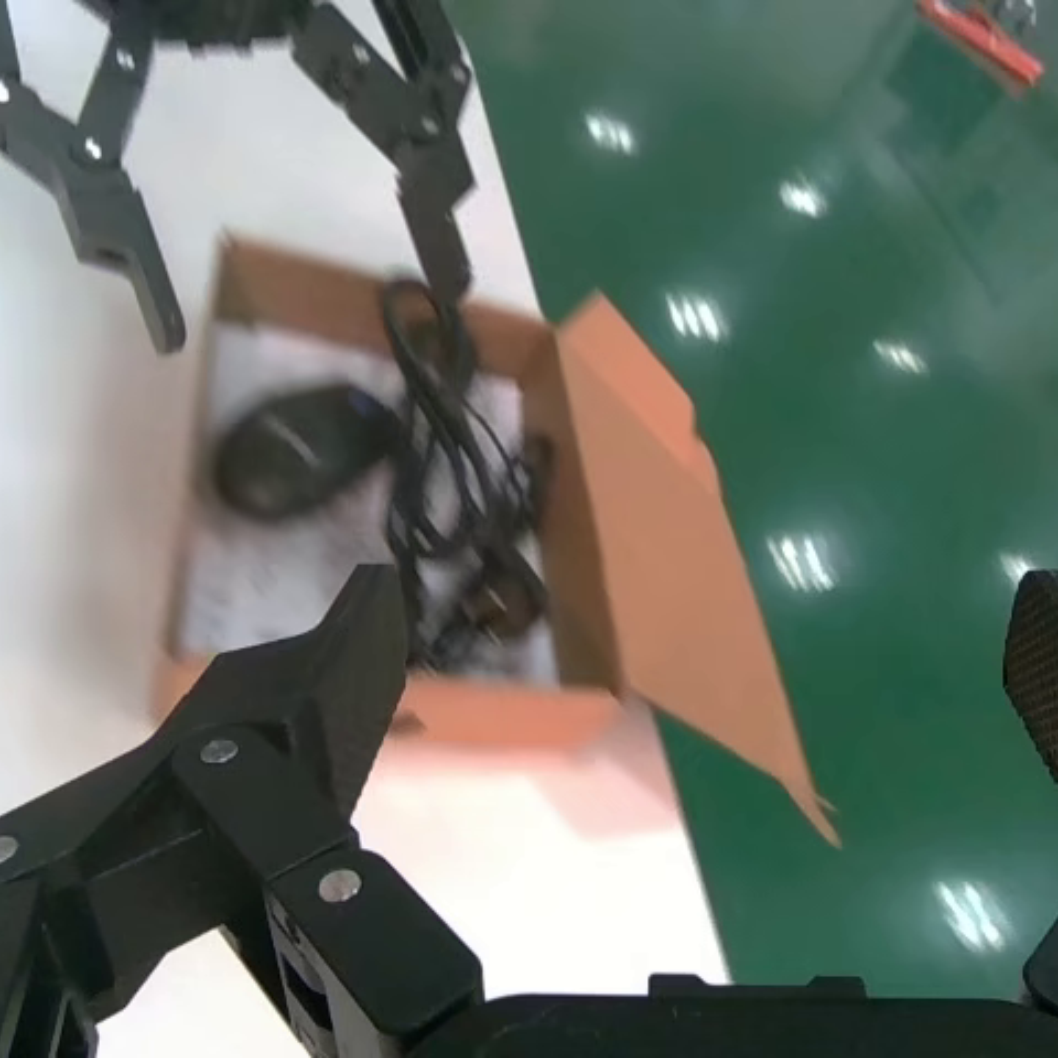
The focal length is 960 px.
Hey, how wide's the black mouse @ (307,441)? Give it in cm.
About 5 cm.
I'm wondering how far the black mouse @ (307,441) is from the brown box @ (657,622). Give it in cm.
About 18 cm.
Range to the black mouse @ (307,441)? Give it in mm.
About 414 mm.
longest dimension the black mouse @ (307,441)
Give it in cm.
About 8 cm.
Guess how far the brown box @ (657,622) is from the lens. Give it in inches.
About 18 in.
